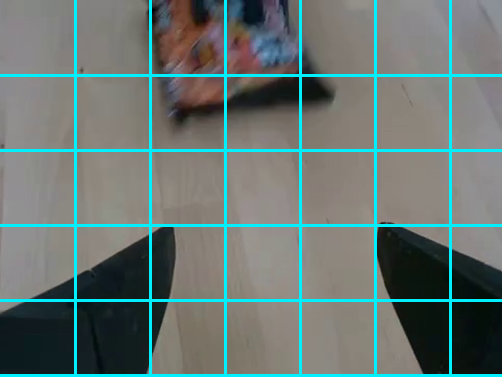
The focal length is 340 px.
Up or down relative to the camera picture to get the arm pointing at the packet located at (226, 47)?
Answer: Up.
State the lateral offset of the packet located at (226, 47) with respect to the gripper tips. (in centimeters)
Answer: Left 2.1 centimeters.
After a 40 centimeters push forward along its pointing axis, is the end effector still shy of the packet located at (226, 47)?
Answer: No.
